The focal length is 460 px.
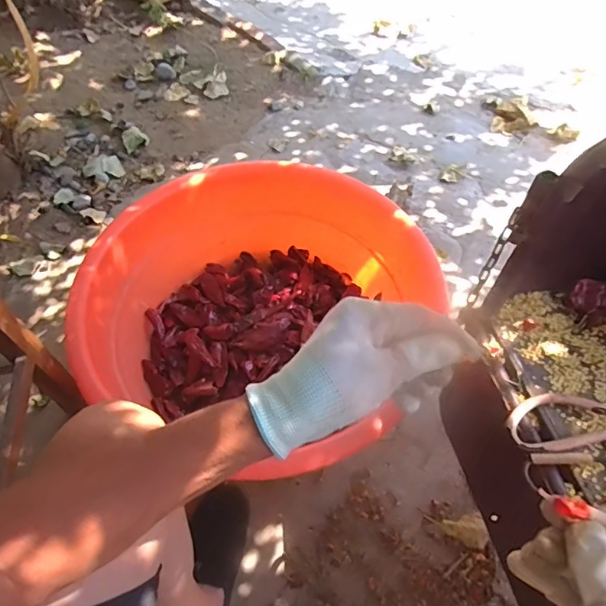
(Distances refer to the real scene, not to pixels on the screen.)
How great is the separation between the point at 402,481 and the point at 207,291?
20.35 inches

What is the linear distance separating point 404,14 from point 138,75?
1.016 metres

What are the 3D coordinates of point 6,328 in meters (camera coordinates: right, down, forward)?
(-0.420, 0.036, 0.626)

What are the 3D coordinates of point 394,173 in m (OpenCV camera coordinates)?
(0.242, -0.345, 1.298)

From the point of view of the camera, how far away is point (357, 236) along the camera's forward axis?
91.3cm

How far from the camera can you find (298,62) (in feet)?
4.977

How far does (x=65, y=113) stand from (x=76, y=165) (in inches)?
9.89

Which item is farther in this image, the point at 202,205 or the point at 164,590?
the point at 202,205

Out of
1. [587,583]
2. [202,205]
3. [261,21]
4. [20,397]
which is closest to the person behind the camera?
[587,583]

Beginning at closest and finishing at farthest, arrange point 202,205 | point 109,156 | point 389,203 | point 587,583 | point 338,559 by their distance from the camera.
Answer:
point 587,583 < point 338,559 < point 389,203 < point 202,205 < point 109,156

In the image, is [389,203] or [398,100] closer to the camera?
[389,203]

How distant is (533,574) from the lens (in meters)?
0.290

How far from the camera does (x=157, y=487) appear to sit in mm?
282

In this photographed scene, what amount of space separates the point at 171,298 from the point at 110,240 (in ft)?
0.642

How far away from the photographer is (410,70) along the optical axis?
1620mm

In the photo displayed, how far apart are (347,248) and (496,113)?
833 mm

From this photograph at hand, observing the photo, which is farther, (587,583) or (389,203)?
(389,203)

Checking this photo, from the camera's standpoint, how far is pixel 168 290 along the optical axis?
37.60 inches

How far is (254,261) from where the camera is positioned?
3.395ft

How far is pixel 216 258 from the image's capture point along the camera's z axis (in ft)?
3.291

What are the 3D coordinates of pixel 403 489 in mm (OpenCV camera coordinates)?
(176, 329, 814)

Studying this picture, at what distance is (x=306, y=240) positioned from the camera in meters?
0.994

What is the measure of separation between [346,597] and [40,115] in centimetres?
148.0
